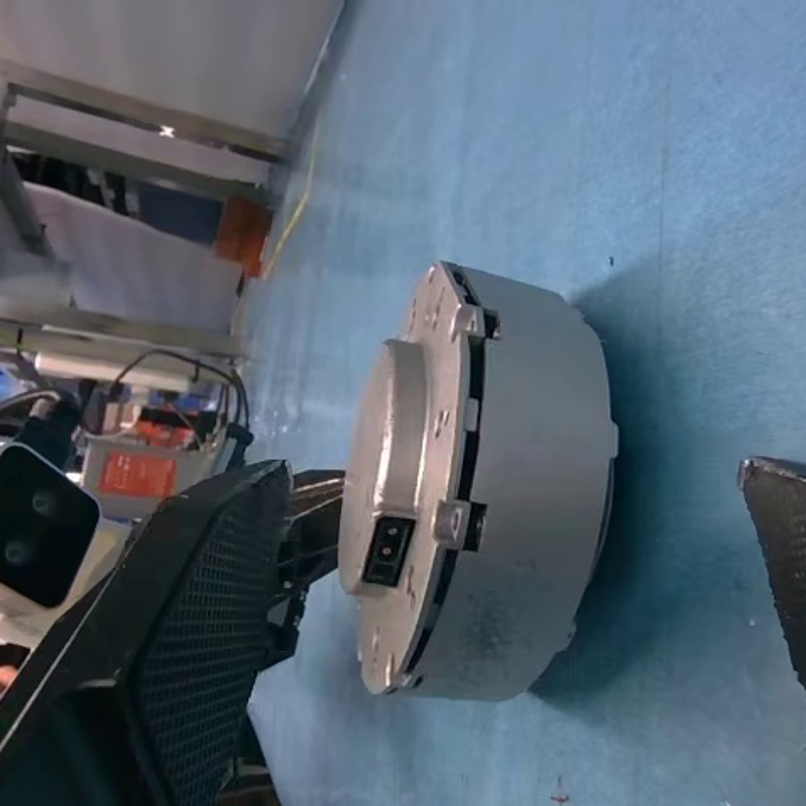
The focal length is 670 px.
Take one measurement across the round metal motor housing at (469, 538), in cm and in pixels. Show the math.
True size ≈ 8.2 cm
Endpoints: (443, 697), (512, 282)
Size in pixels = √((512 - 443)² + (697 - 282)²) = 421 px
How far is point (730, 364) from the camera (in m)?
0.12
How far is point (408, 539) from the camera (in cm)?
12.3
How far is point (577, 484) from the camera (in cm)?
11.8
